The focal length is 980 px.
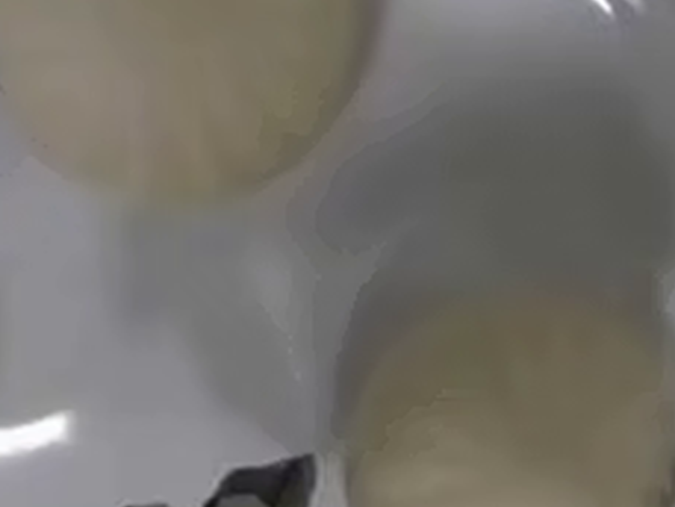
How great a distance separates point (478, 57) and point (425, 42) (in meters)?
0.013

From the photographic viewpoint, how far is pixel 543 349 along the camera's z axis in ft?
0.760

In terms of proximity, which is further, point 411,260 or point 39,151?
point 411,260

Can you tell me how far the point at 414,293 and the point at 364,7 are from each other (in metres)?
0.069

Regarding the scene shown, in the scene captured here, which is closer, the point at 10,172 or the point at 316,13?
the point at 316,13

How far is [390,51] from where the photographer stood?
236mm

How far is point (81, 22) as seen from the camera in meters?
0.197

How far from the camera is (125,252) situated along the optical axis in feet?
0.769

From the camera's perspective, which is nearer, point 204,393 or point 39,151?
point 39,151

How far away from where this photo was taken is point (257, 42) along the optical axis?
0.197 m

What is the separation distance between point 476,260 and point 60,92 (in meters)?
0.103

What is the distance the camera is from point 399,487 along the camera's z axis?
9.11 inches

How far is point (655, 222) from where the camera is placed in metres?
0.239

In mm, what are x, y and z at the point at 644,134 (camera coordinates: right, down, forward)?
(76, -29, 233)

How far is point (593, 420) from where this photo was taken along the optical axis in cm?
22.8

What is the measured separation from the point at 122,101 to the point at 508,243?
99 millimetres

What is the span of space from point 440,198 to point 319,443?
0.219ft

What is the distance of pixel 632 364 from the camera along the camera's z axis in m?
0.233

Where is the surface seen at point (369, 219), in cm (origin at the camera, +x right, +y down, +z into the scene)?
(0.9, -0.8, 23.9)

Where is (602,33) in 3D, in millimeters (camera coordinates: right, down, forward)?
(64, -53, 229)
